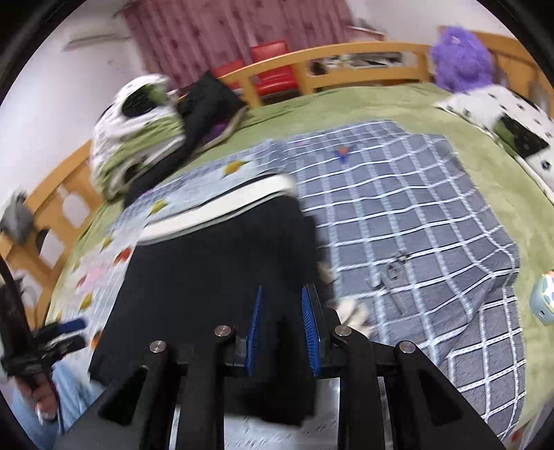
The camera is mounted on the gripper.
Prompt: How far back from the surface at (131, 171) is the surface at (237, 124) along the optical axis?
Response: 16.3 cm

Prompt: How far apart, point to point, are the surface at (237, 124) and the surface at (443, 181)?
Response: 84.1 cm

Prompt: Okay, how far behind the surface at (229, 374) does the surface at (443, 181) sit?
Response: 19.5 cm

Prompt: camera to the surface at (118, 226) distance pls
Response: 56.8 cm

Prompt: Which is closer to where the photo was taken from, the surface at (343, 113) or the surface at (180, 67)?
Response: The surface at (343, 113)

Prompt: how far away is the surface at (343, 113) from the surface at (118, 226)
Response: 84.8 cm

